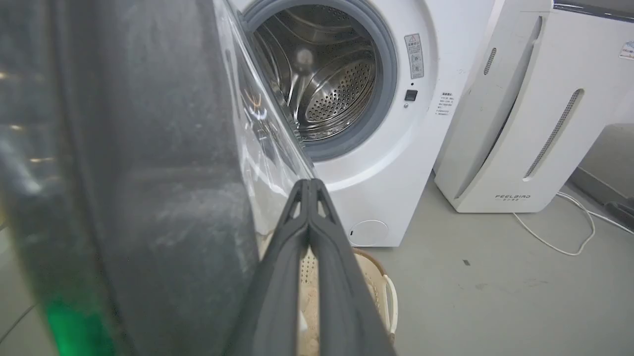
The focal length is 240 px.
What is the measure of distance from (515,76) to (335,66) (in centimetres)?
52.7

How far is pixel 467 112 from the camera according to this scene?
86.1 centimetres

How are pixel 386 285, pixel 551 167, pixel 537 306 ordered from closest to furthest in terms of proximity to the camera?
pixel 386 285
pixel 537 306
pixel 551 167

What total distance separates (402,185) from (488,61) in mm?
538

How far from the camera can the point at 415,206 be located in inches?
25.54

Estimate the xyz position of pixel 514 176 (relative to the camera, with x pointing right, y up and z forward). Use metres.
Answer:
(0.694, -0.017, 0.813)

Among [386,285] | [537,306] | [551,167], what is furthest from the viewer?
[551,167]

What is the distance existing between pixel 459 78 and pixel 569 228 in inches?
36.66

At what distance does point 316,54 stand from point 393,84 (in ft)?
1.305

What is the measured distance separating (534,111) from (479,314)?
592mm

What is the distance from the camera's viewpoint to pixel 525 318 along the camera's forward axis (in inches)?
23.69

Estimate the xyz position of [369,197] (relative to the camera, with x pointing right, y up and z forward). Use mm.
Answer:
(139, -65, 620)

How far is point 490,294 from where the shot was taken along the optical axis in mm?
657

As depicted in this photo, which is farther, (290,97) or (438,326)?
(290,97)

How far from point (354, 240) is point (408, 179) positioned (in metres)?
0.247

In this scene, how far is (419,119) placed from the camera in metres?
0.519

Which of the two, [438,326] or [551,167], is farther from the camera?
[551,167]

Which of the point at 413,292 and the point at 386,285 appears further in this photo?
the point at 413,292

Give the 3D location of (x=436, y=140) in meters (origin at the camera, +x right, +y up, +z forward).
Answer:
(0.270, 0.071, 0.535)

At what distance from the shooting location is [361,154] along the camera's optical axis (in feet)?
1.873

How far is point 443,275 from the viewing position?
705 mm

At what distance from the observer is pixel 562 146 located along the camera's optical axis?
740 millimetres

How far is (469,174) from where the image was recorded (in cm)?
86.4
